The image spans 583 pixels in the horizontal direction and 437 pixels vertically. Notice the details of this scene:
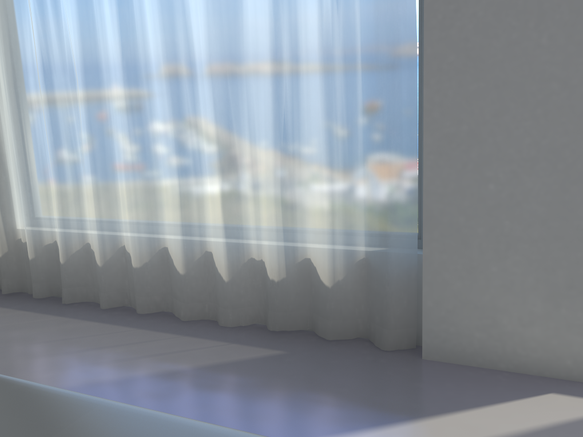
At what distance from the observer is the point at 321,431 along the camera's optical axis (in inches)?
77.6

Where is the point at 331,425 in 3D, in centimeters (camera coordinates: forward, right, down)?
(201, 16, 82)

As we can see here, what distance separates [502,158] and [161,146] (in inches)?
75.0

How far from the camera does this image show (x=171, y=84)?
2.89 m

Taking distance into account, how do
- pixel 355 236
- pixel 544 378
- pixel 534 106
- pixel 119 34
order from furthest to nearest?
pixel 119 34 > pixel 355 236 > pixel 544 378 > pixel 534 106

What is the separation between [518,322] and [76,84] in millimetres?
2897

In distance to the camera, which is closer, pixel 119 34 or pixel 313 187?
pixel 313 187

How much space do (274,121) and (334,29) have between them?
0.54 metres

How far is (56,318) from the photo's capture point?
330 cm

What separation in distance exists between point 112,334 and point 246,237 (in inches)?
38.9

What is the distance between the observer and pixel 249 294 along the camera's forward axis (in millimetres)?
2986

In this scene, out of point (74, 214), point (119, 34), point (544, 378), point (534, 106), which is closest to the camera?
point (534, 106)

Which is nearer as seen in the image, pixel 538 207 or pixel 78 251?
pixel 538 207

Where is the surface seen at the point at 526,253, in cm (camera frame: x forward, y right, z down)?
(224, 104, 15)

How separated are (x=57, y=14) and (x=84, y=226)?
1358 mm

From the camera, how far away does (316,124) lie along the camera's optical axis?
2594 millimetres

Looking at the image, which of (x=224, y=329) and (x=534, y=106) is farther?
(x=224, y=329)

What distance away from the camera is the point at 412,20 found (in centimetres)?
234

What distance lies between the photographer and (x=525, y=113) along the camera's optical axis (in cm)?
214

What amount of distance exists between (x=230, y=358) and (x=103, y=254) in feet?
4.14

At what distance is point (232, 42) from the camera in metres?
2.72

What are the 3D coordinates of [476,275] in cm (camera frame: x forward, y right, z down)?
(235, 86, 26)

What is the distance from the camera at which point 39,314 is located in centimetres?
340
